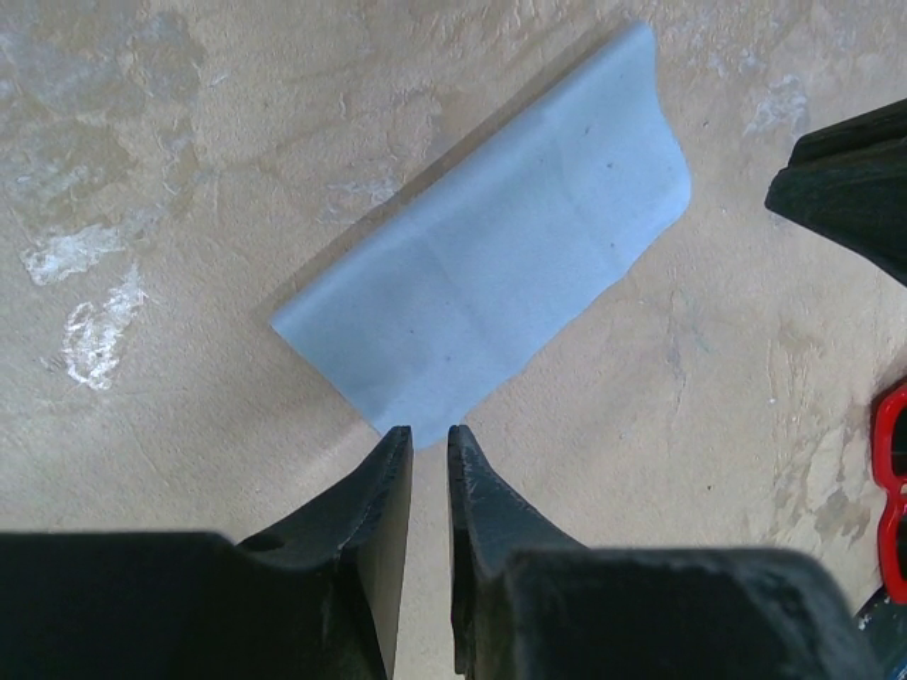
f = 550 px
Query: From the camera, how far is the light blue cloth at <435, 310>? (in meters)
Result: That's 0.169 meters.
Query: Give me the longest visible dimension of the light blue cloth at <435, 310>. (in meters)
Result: 0.137 meters or so.
